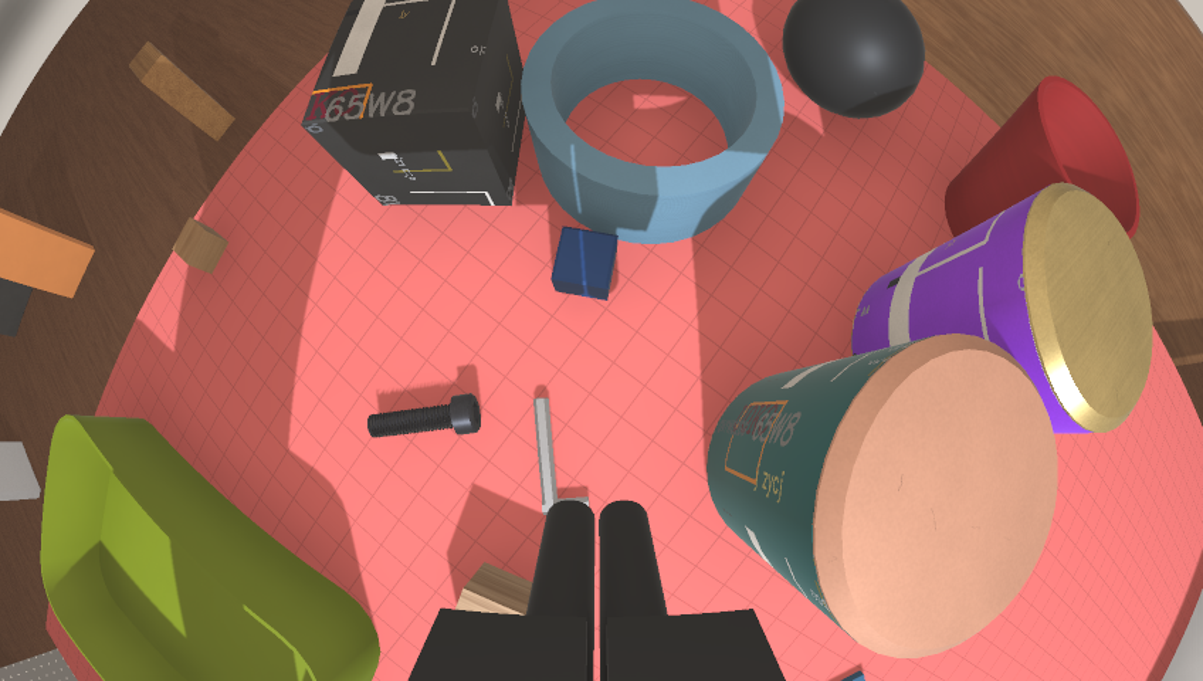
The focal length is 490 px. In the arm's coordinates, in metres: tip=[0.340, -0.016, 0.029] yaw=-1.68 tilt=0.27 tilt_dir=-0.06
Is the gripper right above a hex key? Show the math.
Hex key: at (546, 456)
Where the gripper would land: (599, 478)
Gap right in the picture ≈ -0.020 m
Gap up in the picture ≈ 0.010 m
Picture right, in the arm's axes = (cos(yaw), sin(yaw)) = (cos(-1.68), sin(-1.68)) = (-0.109, -0.994)
Picture up, in the arm's axes = (-sin(yaw), cos(yaw)) = (0.994, -0.109)
Move = gap right × picture right + gap up × picture up = -0.020 × (-0.109, -0.994) + 0.010 × (0.994, -0.109) = (0.012, 0.019) m
Goal = tip + move = (0.340, -0.016) + (0.012, 0.019) = (0.352, 0.003) m
Length of the move = √(0.012² + 0.019²) = 0.022 m
Lined up (within 0.02 m)? 0.022 ≥ 0.02, so no
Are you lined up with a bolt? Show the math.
Bolt: at (429, 419)
Where the gripper would land: (599, 478)
Gap right in the picture ≈ -0.065 m
Gap up in the picture ≈ 0.023 m
Picture right, in the arm's axes = (cos(yaw), sin(yaw)) = (cos(-1.68), sin(-1.68)) = (-0.109, -0.994)
Picture up, in the arm's axes = (-sin(yaw), cos(yaw)) = (0.994, -0.109)
Move = gap right × picture right + gap up × picture up = -0.065 × (-0.109, -0.994) + 0.023 × (0.994, -0.109) = (0.030, 0.062) m
Goal = tip + move = (0.340, -0.016) + (0.030, 0.062) = (0.370, 0.046) m
Length of the move = √(0.030² + 0.062²) = 0.069 m
Lined up (within 0.02 m)? 0.069 ≥ 0.02, so no
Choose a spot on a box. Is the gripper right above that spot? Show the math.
Box: at (423, 101)
Where the gripper would land: (599, 478)
Gap right in the picture ≈ -0.053 m
Gap up in the picture ≈ 0.118 m
Picture right, in the arm's axes = (cos(yaw), sin(yaw)) = (cos(-1.68), sin(-1.68)) = (-0.109, -0.994)
Picture up, in the arm's axes = (-sin(yaw), cos(yaw)) = (0.994, -0.109)
Move = gap right × picture right + gap up × picture up = -0.053 × (-0.109, -0.994) + 0.118 × (0.994, -0.109) = (0.123, 0.040) m
Goal = tip + move = (0.340, -0.016) + (0.123, 0.040) = (0.463, 0.024) m
Length of the move = √(0.123² + 0.040²) = 0.129 m
Lined up (within 0.02 m)? 0.129 ≥ 0.02, so no
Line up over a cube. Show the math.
Cube: at (585, 263)
Where the gripper would land: (599, 478)
Gap right in the picture ≈ -0.005 m
Gap up in the picture ≈ 0.081 m
Picture right, in the arm's axes = (cos(yaw), sin(yaw)) = (cos(-1.68), sin(-1.68)) = (-0.109, -0.994)
Picture up, in the arm's axes = (-sin(yaw), cos(yaw)) = (0.994, -0.109)
Move = gap right × picture right + gap up × picture up = -0.005 × (-0.109, -0.994) + 0.081 × (0.994, -0.109) = (0.081, -0.004) m
Goal = tip + move = (0.340, -0.016) + (0.081, -0.004) = (0.421, -0.020) m
Length of the move = √(0.081² + (-0.004)²) = 0.081 m
Lined up to begin with (within 0.02 m)? 0.081 ≥ 0.02, so no
